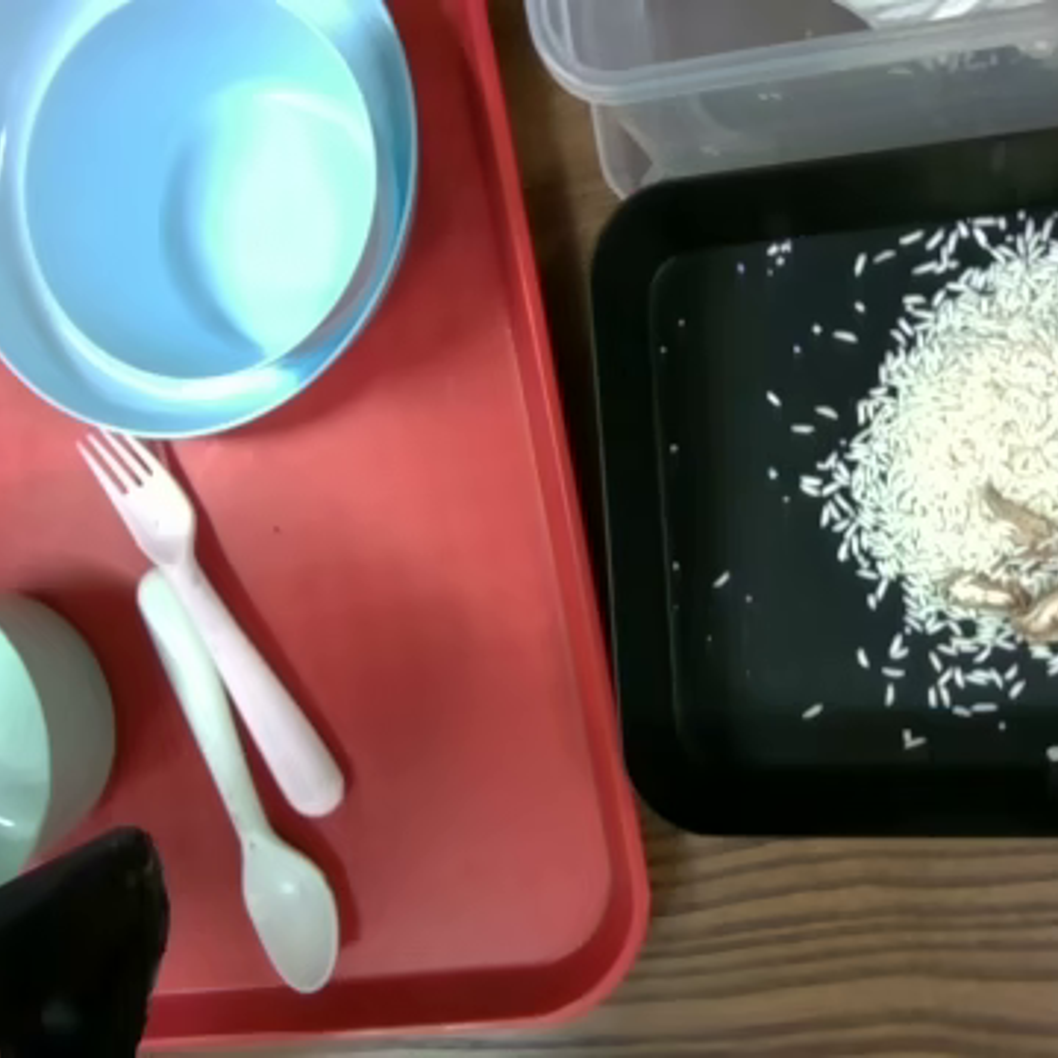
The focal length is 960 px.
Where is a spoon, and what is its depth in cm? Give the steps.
Pixel: (286, 886)
Edge pixels: (138, 602), (328, 980)
Apparent size = sqrt((328 - 138)^2 + (980 - 602)^2) = 423 px
True size: about 15.0 cm
Distance = focal length * true size / apparent size = 960 * 15.0 / 423 = 34.0 cm
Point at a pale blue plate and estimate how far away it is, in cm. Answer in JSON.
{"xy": [180, 142], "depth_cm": 33.3}
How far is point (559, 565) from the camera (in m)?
0.32
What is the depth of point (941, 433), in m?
0.28
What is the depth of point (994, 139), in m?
0.25
